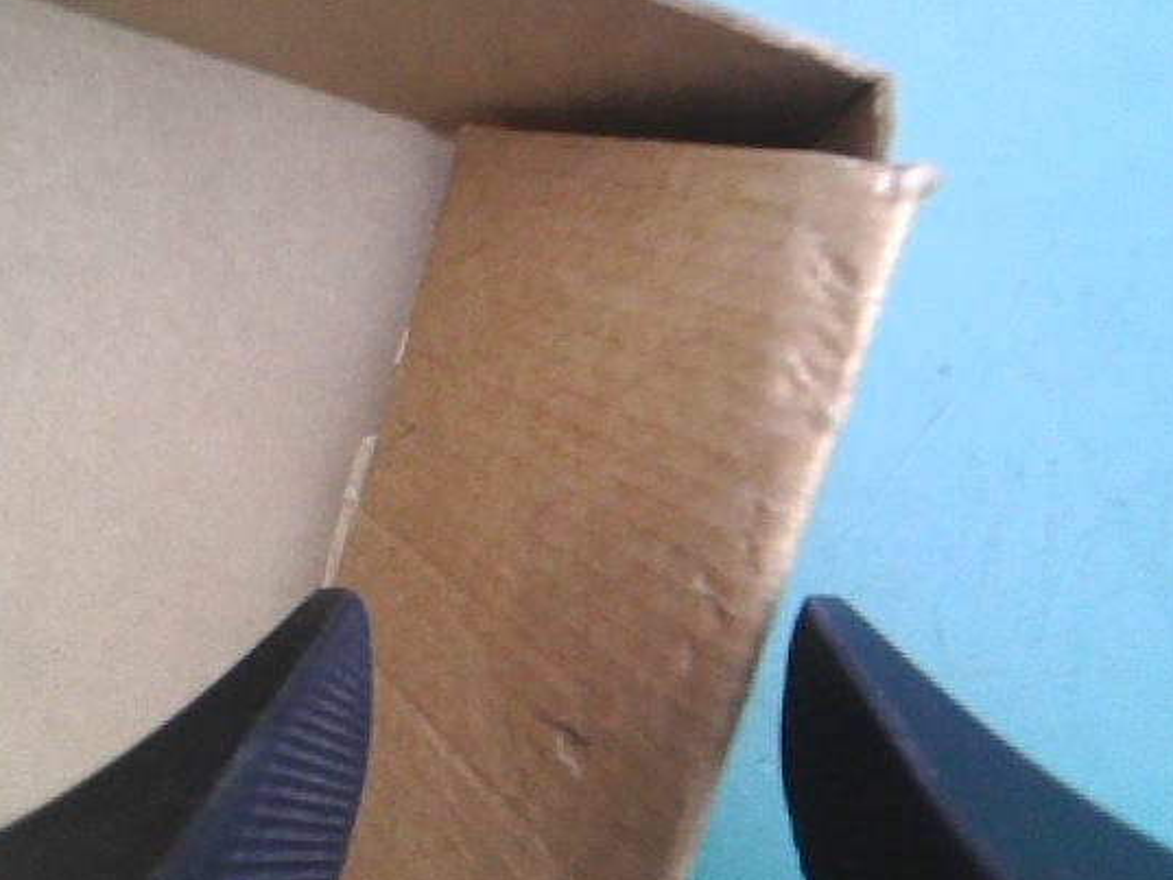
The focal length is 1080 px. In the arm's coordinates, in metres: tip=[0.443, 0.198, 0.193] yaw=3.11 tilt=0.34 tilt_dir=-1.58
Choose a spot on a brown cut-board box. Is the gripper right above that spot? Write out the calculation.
Brown cut-board box: at (204, 173)
Going straight down, the gripper lands at: (578, 631)
Error right in the picture: about -0.076 m
Error up in the picture: about 0.072 m
Picture right, in the arm's axes = (cos(yaw), sin(yaw)) = (cos(3.11), sin(3.11)) = (-1.000, 0.032)
Picture up, in the arm's axes = (-sin(yaw), cos(yaw)) = (-0.032, -1.000)
Move = error right * picture right + error up * picture up = -0.076 * (-1.000, 0.032) + 0.072 * (-0.032, -1.000) = (0.074, -0.074) m
New position = tip + move = (0.443, 0.198) + (0.074, -0.074) = (0.517, 0.124) m
Distance to move = sqrt(0.074^2 + (-0.074)^2) = 0.105 m
Lined up (within 0.02 m)? 0.105 >= 0.02, so no
